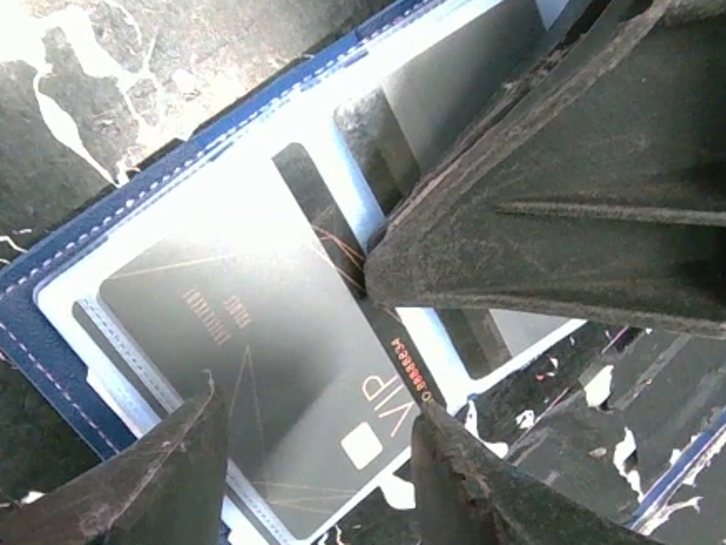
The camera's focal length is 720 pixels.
The camera depth at the surface at 452,434 is 118 millimeters.
Between the surface at 461,376 and the surface at 344,118, the one more in the foreground is the surface at 344,118.
The distance of the surface at 195,170 from the surface at 691,77 is about 97 millimeters.
The Euclidean distance from the surface at 461,376 to the surface at 344,118 measures 76 millimeters.
From where the picture was taken, the surface at 569,376 is about 230 millimeters away.
The picture puts the surface at 195,170 at a depth of 155 millimeters.
A straight line from the surface at 569,376 to the surface at 452,434 would be 123 millimeters long.
The surface at 475,331 lies at roughly 195 millimeters from the camera.
